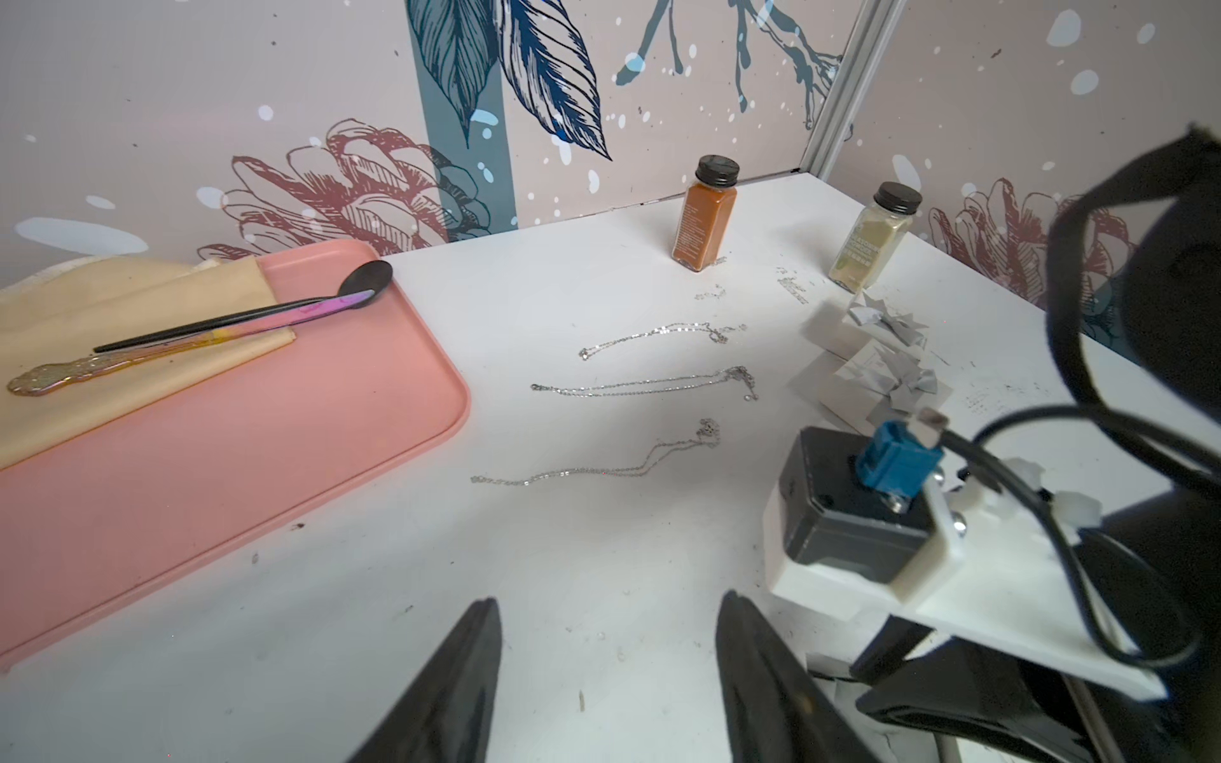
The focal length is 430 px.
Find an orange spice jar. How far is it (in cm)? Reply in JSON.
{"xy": [710, 194], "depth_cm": 43.5}
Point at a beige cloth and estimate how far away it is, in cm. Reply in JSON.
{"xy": [121, 297], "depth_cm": 33.5}
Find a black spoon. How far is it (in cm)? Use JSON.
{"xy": [371, 276], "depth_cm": 39.0}
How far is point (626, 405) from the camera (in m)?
0.352
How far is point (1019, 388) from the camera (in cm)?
42.4
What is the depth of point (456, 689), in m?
0.069
